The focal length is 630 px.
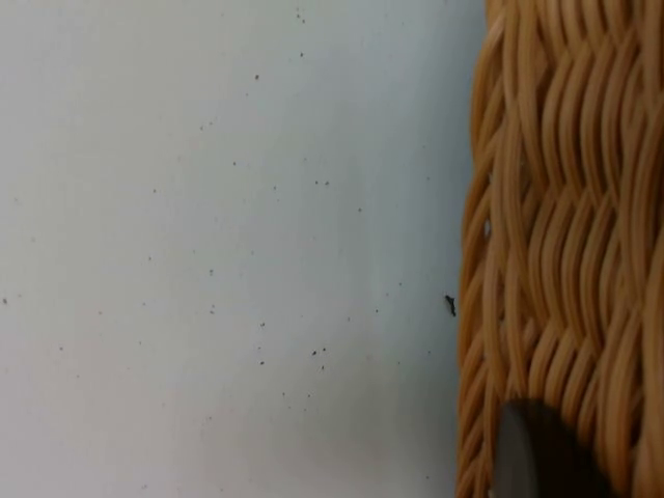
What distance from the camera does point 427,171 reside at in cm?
23.1

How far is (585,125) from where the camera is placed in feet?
0.341

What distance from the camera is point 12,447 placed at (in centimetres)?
15.6

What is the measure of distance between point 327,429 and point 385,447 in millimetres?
28

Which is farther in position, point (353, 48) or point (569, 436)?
point (353, 48)

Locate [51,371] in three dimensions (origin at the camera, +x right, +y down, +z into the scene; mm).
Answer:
(-71, 28, 160)

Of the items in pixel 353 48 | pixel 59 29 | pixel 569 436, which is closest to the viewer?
pixel 569 436

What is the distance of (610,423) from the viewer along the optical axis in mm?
93

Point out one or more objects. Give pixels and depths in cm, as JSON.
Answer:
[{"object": "basket", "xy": [559, 239], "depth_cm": 10.9}]

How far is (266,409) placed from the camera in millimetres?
200

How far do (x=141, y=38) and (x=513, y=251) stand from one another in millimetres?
113

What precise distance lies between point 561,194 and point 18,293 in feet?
0.409

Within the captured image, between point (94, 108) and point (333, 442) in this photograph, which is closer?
point (94, 108)

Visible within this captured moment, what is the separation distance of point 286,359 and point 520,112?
0.381ft

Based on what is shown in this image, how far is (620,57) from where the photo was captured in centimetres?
9.9

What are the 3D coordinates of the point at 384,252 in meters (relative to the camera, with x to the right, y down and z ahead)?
(0.017, -0.003, 0.221)

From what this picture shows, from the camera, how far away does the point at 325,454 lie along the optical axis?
215 mm

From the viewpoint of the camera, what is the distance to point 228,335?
0.621 ft
